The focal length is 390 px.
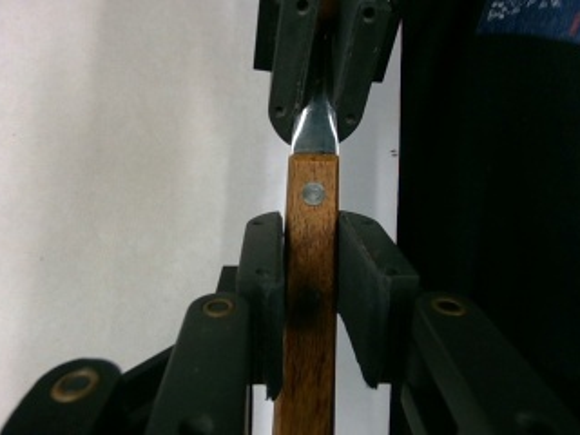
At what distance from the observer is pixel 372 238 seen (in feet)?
0.263

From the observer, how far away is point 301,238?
0.085 meters

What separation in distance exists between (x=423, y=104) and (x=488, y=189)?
0.045 m

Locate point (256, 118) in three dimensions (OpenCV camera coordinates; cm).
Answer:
(-1.4, -4.1, 16.1)

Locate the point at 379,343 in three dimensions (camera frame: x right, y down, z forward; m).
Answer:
(0.016, 0.022, 0.070)

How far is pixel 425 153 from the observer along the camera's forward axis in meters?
0.167

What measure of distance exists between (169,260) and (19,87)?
0.340ft

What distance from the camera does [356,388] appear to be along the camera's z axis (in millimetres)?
147

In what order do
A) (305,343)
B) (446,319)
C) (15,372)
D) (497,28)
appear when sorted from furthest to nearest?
(497,28) → (15,372) → (305,343) → (446,319)

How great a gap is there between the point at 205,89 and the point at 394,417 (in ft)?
0.490

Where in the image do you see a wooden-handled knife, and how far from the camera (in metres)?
(310,272), 0.085 metres

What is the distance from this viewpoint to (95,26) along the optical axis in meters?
0.170

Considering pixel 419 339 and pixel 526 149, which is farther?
pixel 526 149

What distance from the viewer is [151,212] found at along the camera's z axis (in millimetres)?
159

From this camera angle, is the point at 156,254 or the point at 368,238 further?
the point at 156,254

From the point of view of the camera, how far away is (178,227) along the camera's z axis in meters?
0.158

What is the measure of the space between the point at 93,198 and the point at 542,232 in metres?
0.182

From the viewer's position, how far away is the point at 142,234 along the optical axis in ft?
0.518
